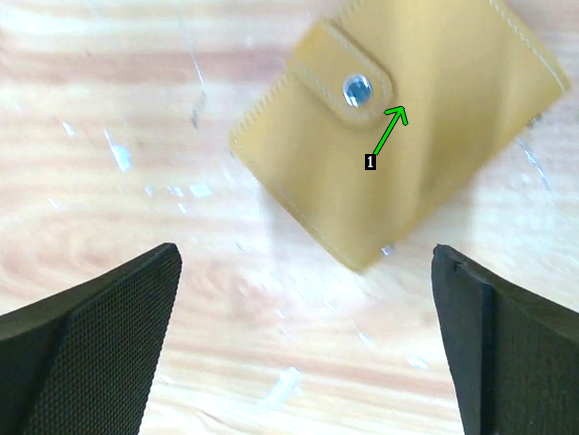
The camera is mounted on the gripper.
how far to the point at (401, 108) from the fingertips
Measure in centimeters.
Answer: 6.1 cm.
